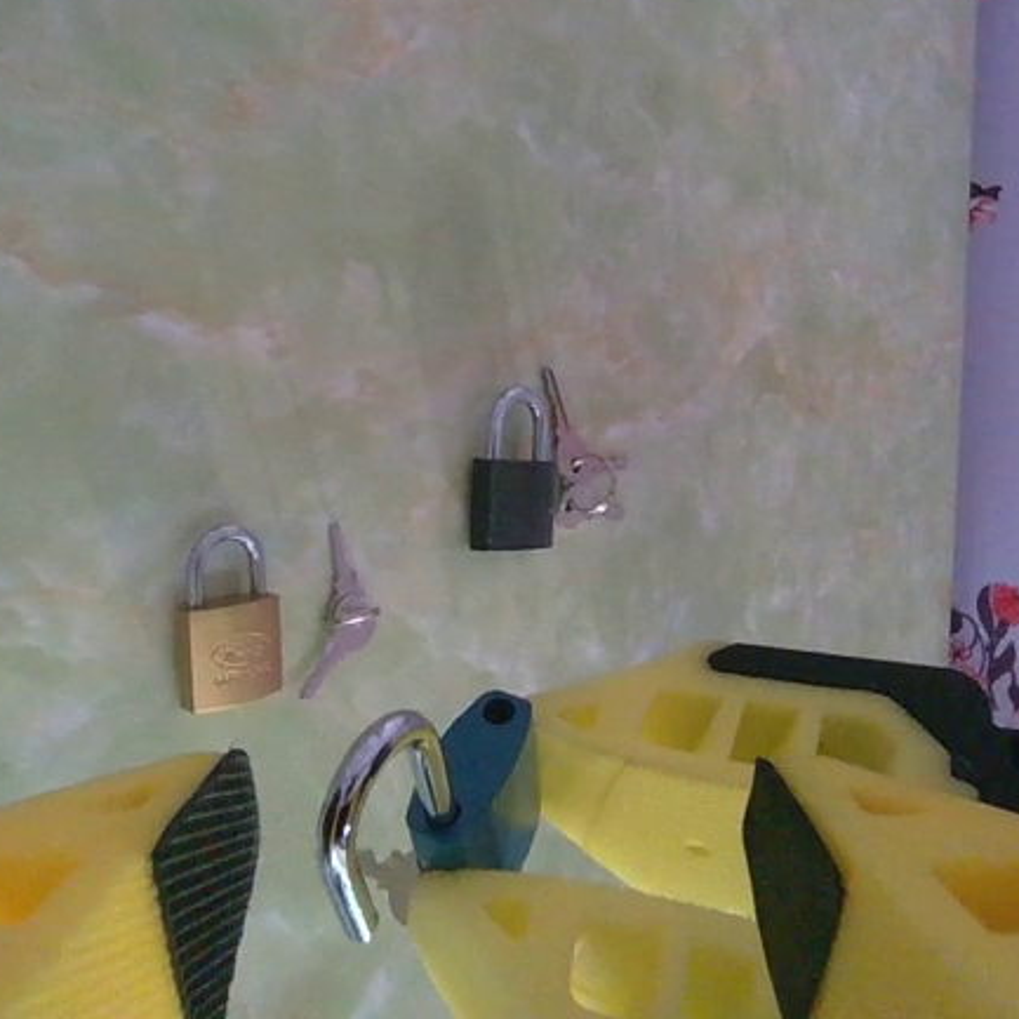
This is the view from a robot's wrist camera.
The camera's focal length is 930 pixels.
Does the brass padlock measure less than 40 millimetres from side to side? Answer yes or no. yes
